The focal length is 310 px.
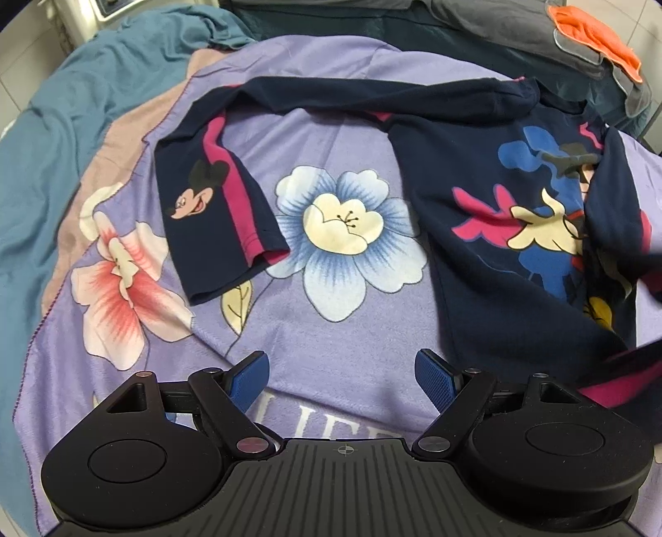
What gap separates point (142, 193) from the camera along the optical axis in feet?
0.824

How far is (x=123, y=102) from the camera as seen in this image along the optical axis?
28.9 centimetres

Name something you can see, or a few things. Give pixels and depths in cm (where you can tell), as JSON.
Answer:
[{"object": "lilac blanket", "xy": [351, 124], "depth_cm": 29.0}, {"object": "orange cloth", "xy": [595, 24]}, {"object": "teal quilt", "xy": [62, 124]}, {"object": "bed", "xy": [351, 326], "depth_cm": 21.7}, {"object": "navy long-sleeved shirt", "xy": [475, 172], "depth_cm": 26.2}]

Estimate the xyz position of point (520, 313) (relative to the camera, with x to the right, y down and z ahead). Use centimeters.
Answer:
(14.2, 2.4, 21.3)

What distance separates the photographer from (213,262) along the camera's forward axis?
0.228m

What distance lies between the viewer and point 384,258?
23.6 centimetres

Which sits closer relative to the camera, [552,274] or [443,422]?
[443,422]

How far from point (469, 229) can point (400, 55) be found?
0.284 metres

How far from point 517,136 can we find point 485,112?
51mm

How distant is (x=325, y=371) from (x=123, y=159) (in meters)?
0.319

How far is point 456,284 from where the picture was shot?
22.6 cm

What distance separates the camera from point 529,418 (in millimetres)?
62

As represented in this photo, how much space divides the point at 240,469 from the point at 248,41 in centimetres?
57.3

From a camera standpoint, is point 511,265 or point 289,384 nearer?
point 289,384

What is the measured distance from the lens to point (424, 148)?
26.6 cm

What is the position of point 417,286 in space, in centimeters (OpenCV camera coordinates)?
(5.8, 0.2, 22.7)

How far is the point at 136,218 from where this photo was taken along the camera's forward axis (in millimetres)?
241

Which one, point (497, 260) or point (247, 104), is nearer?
point (497, 260)
